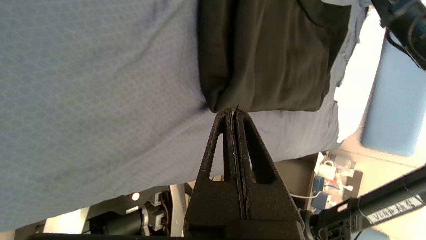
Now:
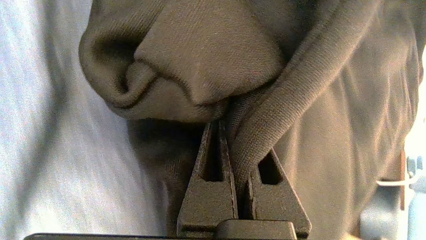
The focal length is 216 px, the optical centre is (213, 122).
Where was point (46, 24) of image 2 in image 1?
out of view
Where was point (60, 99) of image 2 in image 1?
out of view
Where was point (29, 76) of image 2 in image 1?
out of view
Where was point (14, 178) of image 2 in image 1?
out of view
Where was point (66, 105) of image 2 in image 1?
out of view
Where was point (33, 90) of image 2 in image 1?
out of view
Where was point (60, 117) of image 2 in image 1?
out of view
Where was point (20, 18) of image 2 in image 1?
out of view
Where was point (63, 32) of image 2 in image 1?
out of view
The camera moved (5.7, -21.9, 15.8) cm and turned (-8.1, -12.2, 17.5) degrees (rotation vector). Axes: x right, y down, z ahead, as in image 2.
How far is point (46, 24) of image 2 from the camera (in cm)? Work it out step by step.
Match in image 1: out of view, so can't triangulate
Estimated depth ≈ 9.3 cm
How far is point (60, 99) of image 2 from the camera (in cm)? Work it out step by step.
Match in image 1: out of view, so can't triangulate
Estimated depth ≈ 9.7 cm
